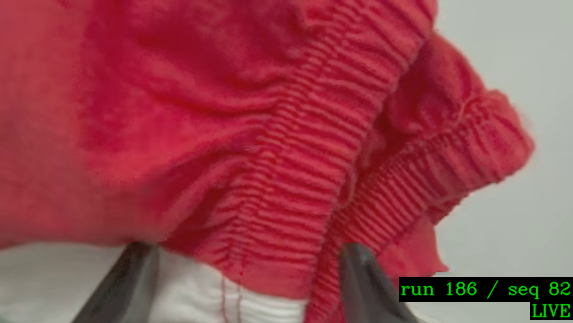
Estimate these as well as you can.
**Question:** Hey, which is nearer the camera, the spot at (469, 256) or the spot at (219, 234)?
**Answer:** The spot at (219, 234)

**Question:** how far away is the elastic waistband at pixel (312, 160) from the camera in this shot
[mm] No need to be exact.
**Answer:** 100 millimetres

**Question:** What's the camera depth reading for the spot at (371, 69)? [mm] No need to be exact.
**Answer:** 99 millimetres

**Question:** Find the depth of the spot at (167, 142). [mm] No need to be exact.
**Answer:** 96 millimetres

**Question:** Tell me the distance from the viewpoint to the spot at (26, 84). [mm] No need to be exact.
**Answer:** 85 millimetres

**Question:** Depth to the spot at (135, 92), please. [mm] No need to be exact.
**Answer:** 96 millimetres

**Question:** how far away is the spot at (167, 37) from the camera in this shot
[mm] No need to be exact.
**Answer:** 94 millimetres

